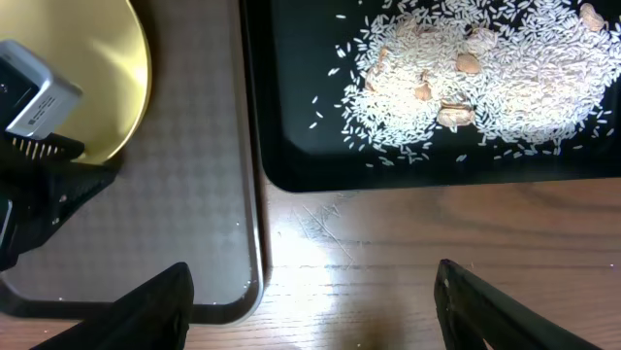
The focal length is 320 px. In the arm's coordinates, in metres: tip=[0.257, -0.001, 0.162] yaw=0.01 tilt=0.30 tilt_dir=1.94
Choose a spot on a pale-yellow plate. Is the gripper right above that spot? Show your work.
Pale-yellow plate: pixel (82, 33)
Spot straight below the gripper: (329, 190)
Error right in the image ≈ -0.213 m
Error up in the image ≈ 0.126 m
Image right, in the arm's axes = (cos(yaw), sin(yaw)) = (cos(0.01), sin(0.01)) = (1.000, 0.010)
Image up, in the arm's axes = (-sin(yaw), cos(yaw)) = (-0.010, 1.000)
Move = error right · image right + error up · image up = -0.213 · (1.000, 0.010) + 0.126 · (-0.010, 1.000) = (-0.214, 0.124) m
Goal = tip + move = (0.257, -0.001) + (-0.214, 0.124) = (0.043, 0.123) m
Distance to move = √((-0.214)² + 0.124²) = 0.247 m
Lined up (within 0.02 m)? 0.247 ≥ 0.02, so no
